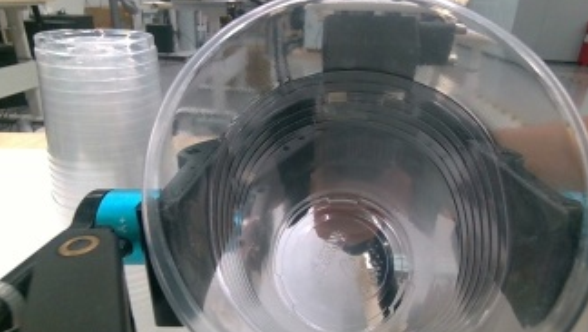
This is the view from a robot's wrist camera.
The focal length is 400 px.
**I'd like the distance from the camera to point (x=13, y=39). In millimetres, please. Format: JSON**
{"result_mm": 2456}

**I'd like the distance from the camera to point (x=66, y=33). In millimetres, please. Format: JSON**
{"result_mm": 176}

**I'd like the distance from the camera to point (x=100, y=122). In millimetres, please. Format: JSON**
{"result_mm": 176}

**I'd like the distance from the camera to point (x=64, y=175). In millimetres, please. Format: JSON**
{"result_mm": 185}

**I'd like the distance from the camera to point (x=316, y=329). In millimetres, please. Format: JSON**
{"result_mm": 114}

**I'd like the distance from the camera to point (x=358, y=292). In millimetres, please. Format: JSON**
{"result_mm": 117}

